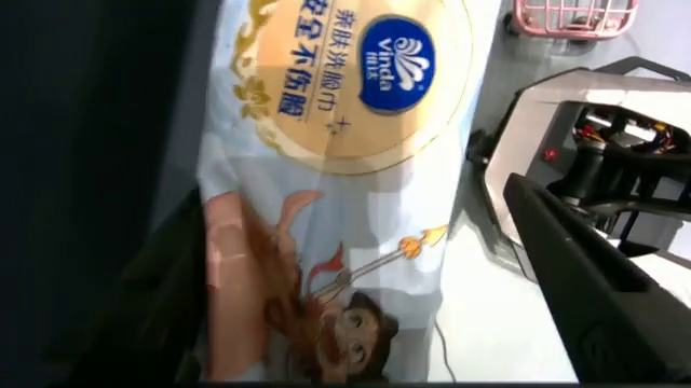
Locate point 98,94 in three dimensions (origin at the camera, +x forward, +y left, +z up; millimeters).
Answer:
(220, 154, 65)

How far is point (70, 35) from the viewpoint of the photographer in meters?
0.218

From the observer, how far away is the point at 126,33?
0.717 feet

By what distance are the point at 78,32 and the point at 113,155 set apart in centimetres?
7.8

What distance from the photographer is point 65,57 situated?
0.219m

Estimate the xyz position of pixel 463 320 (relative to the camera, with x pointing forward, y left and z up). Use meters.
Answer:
(1.073, -0.352, -0.368)

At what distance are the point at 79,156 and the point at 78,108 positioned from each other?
3.0 cm

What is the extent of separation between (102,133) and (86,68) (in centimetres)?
4.1

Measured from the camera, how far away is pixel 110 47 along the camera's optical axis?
21.9cm

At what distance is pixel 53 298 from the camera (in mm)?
224

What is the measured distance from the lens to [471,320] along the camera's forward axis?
107.3cm

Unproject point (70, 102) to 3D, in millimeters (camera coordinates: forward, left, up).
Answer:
(220, 172, 60)

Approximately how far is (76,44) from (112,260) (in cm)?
13.6

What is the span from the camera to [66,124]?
220 millimetres

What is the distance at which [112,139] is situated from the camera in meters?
0.221

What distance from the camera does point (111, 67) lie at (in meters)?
0.219

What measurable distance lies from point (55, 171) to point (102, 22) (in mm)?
97
